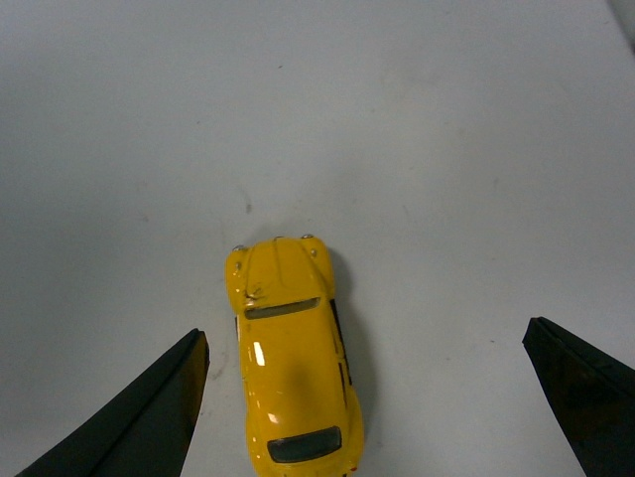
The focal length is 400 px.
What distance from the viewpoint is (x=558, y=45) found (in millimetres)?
270

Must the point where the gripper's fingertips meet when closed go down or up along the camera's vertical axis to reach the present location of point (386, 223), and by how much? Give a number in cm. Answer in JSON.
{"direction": "up", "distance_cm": 3.3}

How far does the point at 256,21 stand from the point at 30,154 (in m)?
0.164

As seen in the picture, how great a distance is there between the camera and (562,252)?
21.4cm

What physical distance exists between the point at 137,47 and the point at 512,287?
26.9 centimetres

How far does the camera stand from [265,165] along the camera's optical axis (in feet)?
0.739

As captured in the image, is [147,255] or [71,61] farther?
[71,61]

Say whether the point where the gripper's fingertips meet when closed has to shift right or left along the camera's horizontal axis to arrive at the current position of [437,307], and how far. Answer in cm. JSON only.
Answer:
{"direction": "right", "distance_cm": 5.2}

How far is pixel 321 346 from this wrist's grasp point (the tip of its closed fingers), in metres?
0.055

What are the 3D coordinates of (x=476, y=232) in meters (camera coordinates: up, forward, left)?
(0.006, 0.216, -0.087)

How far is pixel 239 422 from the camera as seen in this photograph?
17.6 centimetres

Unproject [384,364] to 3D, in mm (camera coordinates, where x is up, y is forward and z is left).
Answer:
(-58, 189, -32)

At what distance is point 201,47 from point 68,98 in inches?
3.43

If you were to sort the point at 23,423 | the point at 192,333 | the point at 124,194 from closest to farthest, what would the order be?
the point at 192,333
the point at 23,423
the point at 124,194

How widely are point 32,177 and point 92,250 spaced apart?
59 millimetres

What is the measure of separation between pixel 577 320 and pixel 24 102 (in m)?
0.333

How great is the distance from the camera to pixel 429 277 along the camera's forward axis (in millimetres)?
205

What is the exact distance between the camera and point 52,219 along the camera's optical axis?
207 mm

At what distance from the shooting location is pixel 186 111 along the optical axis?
236mm

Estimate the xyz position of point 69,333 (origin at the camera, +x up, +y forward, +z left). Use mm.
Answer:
(-43, 187, 118)

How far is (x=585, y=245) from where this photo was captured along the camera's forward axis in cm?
21.6

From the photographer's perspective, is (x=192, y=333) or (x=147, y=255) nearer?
(x=192, y=333)

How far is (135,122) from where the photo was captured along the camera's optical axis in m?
0.231

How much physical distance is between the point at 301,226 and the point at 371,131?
0.247 feet

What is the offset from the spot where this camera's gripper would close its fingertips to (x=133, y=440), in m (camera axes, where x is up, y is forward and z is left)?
(-0.012, -0.032, 0.040)

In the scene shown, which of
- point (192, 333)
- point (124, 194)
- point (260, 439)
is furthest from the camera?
point (124, 194)

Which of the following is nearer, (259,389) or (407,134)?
(259,389)
